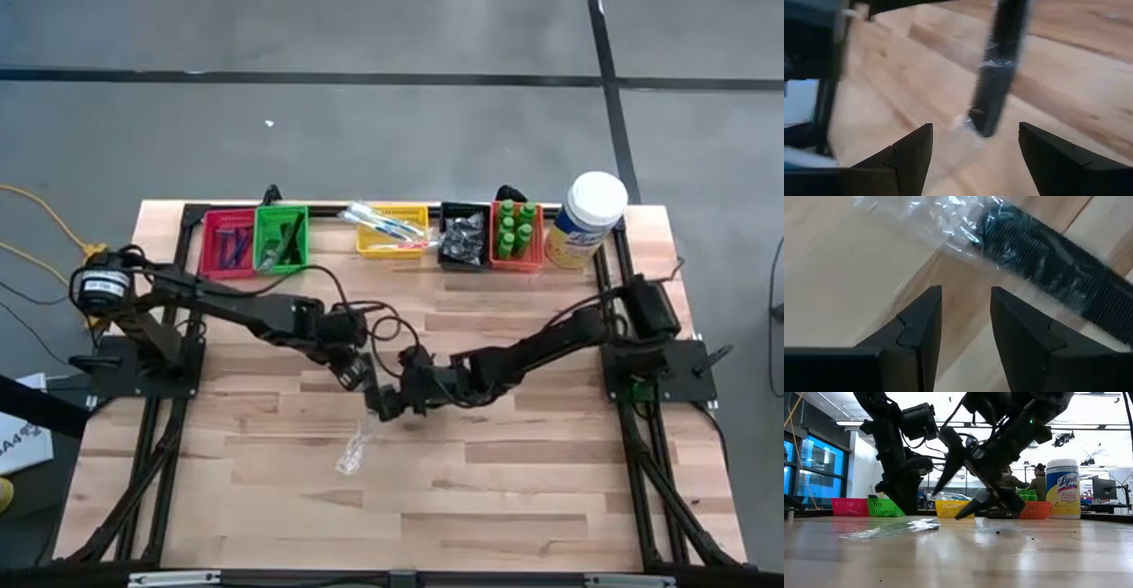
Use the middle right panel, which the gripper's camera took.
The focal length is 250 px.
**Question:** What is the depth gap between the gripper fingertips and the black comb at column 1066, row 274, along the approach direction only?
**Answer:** It's 2.4 cm.

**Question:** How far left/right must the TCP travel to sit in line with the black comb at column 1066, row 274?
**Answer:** Just about 5.4 cm to the right.

